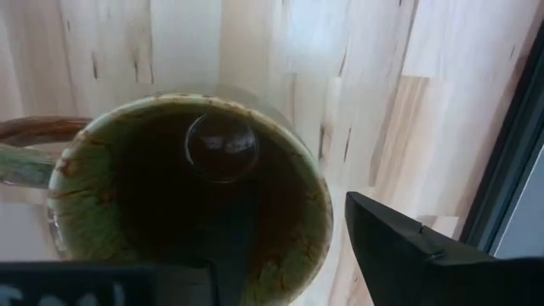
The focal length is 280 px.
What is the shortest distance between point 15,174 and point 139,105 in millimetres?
61

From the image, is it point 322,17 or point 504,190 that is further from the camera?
point 504,190

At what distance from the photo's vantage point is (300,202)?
122 mm

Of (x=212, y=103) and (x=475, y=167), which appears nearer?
(x=212, y=103)

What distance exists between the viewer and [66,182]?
0.296 feet

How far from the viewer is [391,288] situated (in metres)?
0.07

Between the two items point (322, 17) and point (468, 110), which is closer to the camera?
point (322, 17)

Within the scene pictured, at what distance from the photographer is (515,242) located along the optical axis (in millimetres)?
254

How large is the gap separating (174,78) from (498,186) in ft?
0.90

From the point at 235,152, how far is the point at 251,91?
46mm

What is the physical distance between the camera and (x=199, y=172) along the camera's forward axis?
0.681 ft

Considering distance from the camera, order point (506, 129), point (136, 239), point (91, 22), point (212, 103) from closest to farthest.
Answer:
point (212, 103) → point (136, 239) → point (91, 22) → point (506, 129)

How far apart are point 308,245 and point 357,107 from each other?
0.13m

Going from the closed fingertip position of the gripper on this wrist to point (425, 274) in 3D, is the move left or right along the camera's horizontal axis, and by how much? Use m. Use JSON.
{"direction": "right", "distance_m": 0.023}

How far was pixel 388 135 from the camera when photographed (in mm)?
218

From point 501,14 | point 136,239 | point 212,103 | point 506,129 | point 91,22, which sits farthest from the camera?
point 506,129

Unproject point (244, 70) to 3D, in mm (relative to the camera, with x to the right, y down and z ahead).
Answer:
(-20, -59, 192)

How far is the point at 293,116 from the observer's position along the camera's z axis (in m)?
0.21

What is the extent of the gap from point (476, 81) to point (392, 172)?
3.67 inches

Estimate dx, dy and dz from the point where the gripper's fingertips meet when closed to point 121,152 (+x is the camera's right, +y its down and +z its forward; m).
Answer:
(-0.075, -0.020, 0.008)

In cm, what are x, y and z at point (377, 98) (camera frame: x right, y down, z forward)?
(7.9, -4.3, 20.7)

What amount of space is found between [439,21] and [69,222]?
24.3 centimetres

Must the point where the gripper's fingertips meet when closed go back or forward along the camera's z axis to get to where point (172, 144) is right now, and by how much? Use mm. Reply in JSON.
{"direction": "forward", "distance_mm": 75}

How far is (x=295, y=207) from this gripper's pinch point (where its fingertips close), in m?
0.02

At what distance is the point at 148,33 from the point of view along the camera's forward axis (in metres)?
0.18

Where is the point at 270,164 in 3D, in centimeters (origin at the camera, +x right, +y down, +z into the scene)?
(-0.1, 0.6, 18.9)

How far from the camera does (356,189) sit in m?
0.23
